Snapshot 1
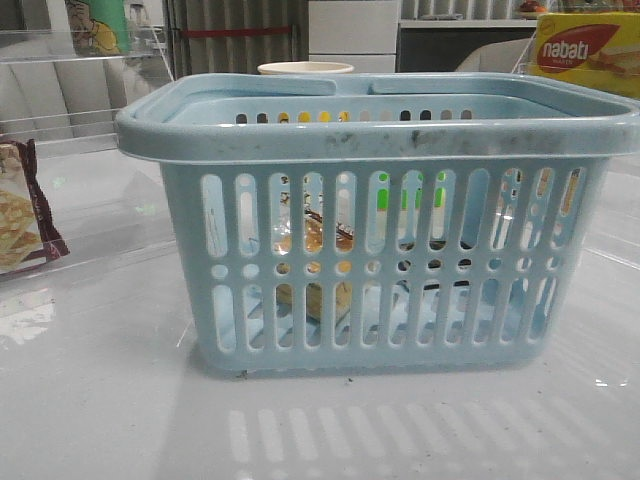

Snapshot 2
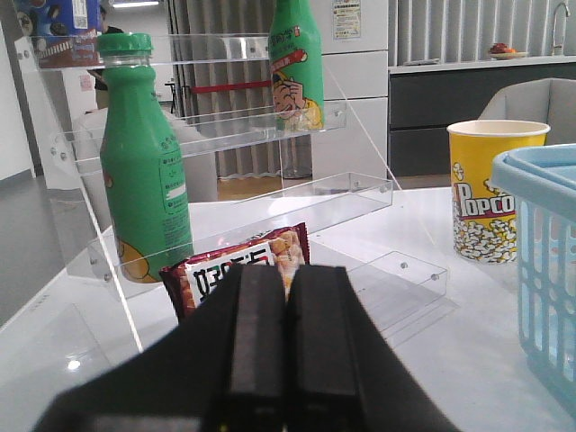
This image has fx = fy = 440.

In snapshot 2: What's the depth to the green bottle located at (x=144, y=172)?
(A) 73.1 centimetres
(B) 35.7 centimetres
(B)
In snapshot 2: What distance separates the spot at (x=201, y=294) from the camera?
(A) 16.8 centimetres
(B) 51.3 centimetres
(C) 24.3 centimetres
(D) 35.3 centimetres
(D)
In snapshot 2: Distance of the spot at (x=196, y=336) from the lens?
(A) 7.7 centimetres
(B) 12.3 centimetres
(A)
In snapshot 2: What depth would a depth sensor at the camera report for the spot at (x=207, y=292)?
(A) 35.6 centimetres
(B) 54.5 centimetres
(A)
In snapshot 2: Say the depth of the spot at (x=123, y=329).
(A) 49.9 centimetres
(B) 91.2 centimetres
(A)
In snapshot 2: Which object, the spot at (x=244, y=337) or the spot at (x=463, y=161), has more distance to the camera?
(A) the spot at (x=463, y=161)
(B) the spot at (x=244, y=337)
(A)
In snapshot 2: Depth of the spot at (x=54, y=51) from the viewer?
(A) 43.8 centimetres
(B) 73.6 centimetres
(A)
